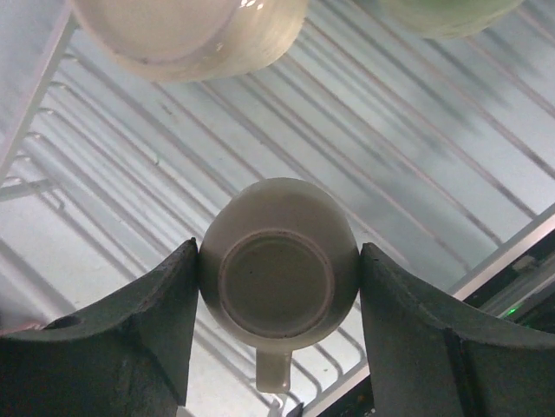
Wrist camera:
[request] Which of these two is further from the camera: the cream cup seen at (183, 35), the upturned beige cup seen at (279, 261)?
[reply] the cream cup
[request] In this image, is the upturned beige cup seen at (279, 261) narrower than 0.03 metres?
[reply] no
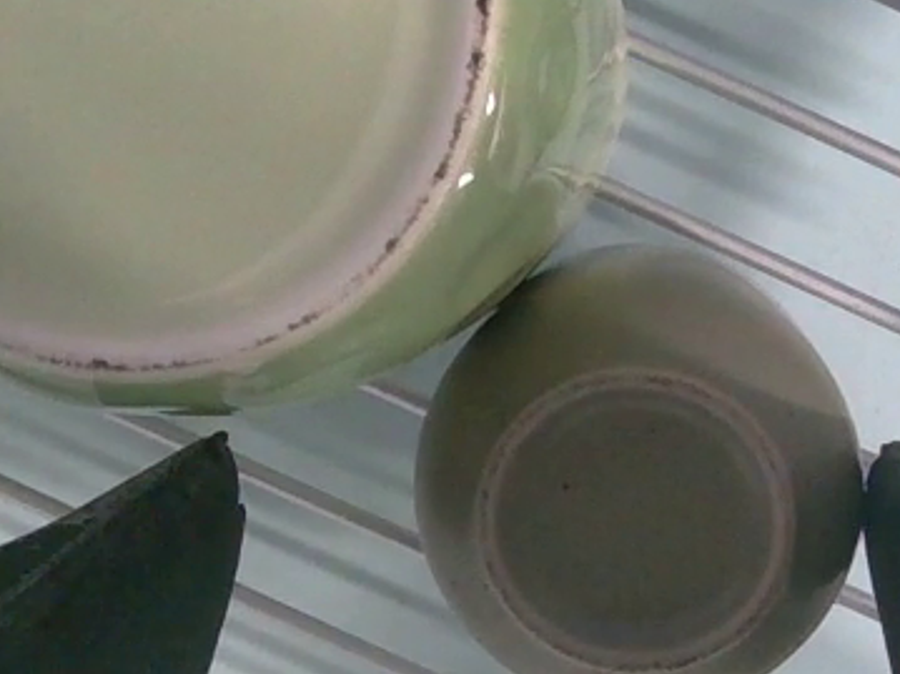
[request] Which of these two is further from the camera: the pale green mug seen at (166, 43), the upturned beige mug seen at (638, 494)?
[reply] the upturned beige mug
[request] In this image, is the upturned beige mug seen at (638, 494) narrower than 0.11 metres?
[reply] yes
